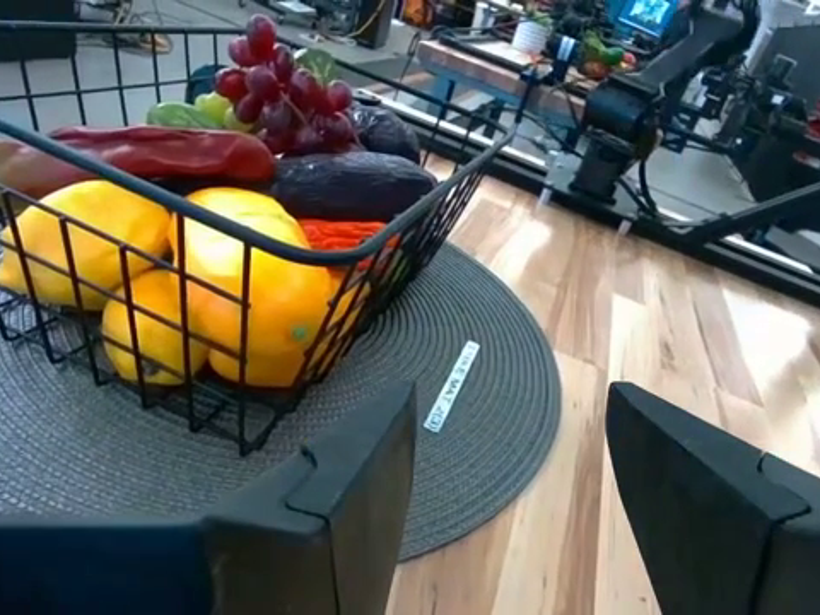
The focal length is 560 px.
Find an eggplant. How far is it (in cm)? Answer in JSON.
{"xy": [359, 187], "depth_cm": 30.3}
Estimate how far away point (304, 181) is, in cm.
29.5
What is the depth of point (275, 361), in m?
0.250
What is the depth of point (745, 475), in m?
0.068
